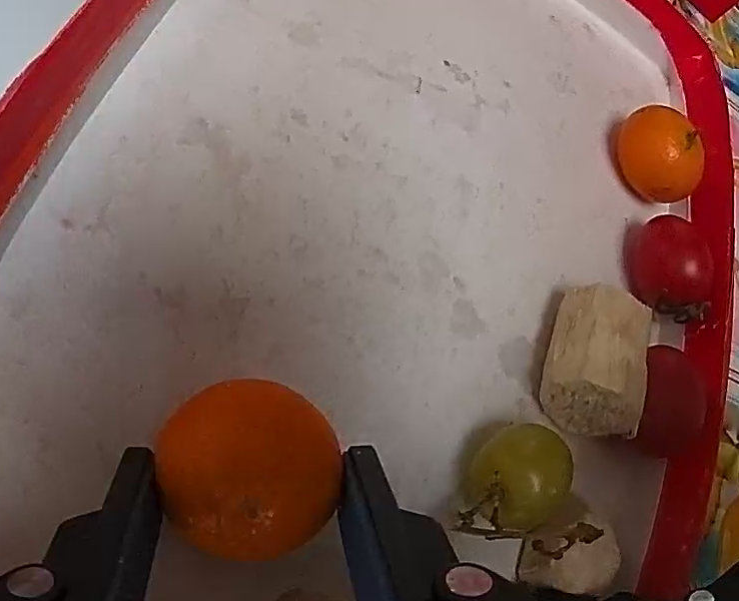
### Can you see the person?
Nope.

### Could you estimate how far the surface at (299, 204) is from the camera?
0.154 metres.

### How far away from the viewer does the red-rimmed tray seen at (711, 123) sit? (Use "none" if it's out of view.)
0.225 metres.

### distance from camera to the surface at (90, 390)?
0.121 metres.

